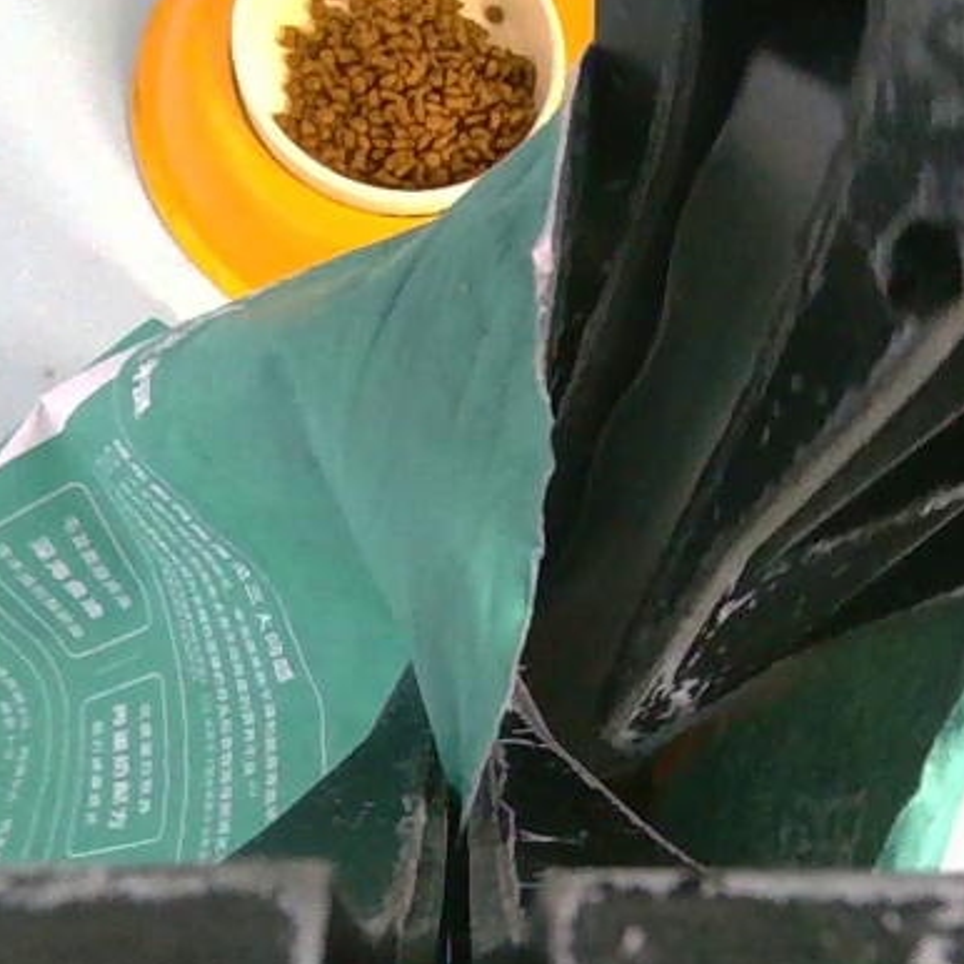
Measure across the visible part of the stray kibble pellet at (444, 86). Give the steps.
Physical span: about 9.9 cm
Edges: (285, 86), (535, 86)
Apparent span = 535 - 285 = 250 px
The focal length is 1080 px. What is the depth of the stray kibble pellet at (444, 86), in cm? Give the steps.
Depth = focal length * physical span / apparent span = 1080 * 9.9 / 250 = 42.8 cm
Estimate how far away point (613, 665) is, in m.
0.141
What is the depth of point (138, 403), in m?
0.173
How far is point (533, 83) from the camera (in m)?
0.427
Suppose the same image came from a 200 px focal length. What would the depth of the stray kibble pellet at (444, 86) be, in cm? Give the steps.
Depth = focal length * physical span / apparent span = 200 * 9.9 / 250 = 7.9 cm
